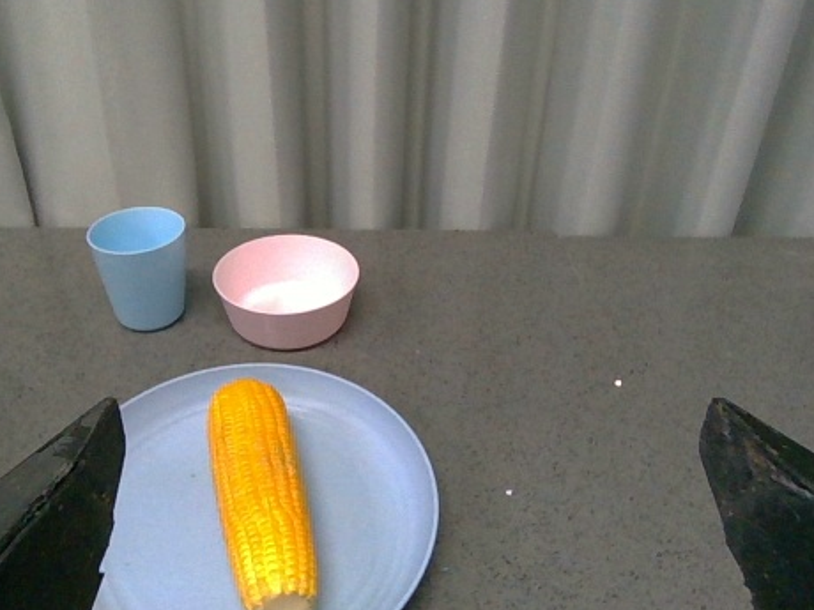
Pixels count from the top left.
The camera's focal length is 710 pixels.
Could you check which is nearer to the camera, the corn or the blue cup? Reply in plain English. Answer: Pretty sure it's the corn.
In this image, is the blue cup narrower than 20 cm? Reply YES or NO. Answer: YES
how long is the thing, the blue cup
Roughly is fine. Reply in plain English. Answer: around 11 cm
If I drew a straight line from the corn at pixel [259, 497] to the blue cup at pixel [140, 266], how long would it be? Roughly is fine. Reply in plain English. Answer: Looks like 23 cm.
